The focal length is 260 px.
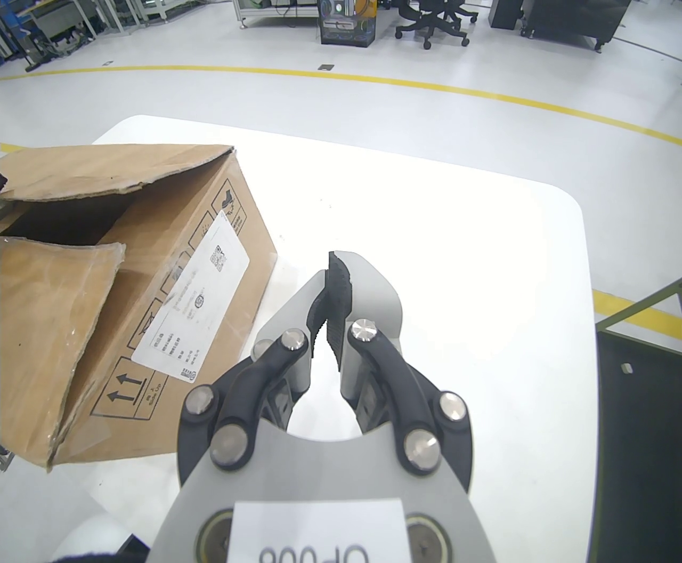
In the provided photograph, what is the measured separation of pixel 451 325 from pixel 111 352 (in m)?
0.297

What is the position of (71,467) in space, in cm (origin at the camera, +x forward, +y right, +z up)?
(24.5, -27.3, -20.8)

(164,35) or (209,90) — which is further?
(164,35)

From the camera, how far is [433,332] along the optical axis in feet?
0.928

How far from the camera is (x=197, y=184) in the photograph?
0.178 m

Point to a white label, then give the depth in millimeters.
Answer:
(192, 299), 189 millimeters

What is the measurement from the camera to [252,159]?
0.475 m

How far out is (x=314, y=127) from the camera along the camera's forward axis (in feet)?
5.194

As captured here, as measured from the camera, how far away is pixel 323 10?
208.5 centimetres

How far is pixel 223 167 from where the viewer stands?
194mm

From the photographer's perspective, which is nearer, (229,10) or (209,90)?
(209,90)

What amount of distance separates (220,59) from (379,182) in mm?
2862

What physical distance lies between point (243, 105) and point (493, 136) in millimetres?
1674

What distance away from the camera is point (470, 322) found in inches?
11.20

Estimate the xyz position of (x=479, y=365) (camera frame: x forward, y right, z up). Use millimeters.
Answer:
(260, 159, -97)

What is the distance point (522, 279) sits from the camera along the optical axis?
0.994 ft

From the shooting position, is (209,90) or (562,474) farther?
(209,90)

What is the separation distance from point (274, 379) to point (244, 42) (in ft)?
11.487
